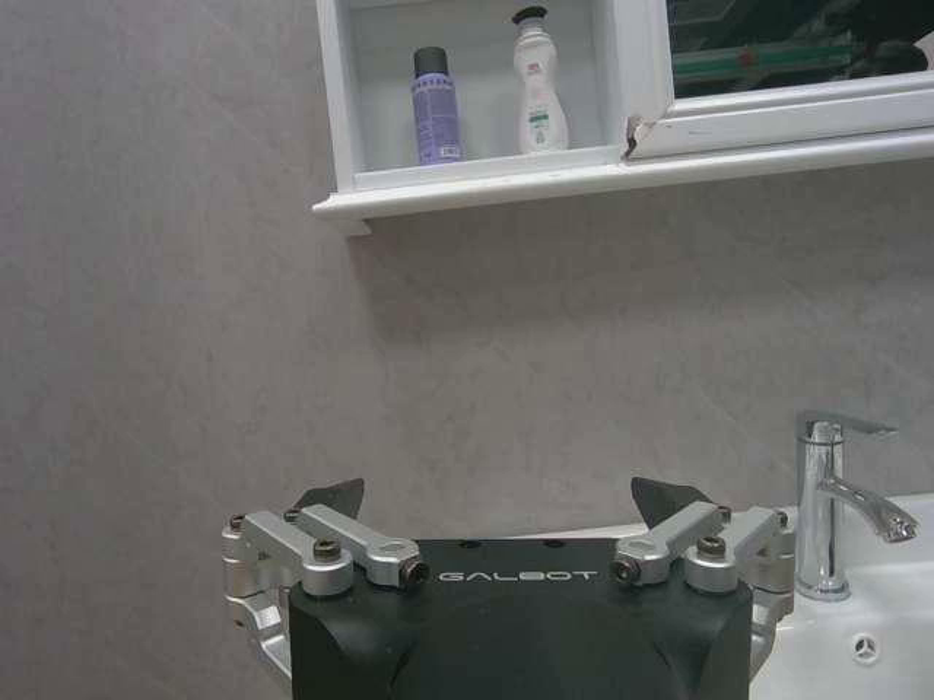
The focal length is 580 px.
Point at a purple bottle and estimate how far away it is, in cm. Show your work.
Pixel: (432, 86)
Endpoints: (428, 47), (441, 163)
Span in the image = sqrt((441 - 428)^2 + (163 - 47)^2) = 117 px
Real span: about 10.7 cm
Depth = focal length * real span / span in the image = 580 * 10.7 / 117 = 53.0 cm
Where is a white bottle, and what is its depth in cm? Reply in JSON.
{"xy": [543, 123], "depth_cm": 56.1}
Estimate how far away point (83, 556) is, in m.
0.686
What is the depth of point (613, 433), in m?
0.664
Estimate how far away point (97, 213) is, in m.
0.657
